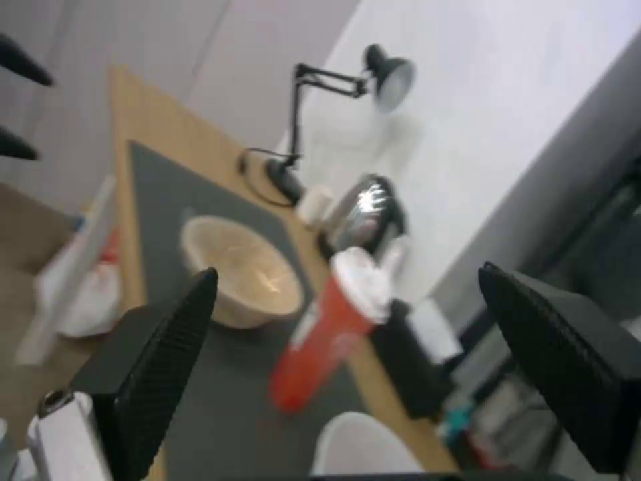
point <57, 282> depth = 1.127 metres.
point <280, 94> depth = 1.392 metres.
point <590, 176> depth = 0.881 metres.
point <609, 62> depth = 0.703 metres.
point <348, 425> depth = 0.407 metres.
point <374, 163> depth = 1.095 metres.
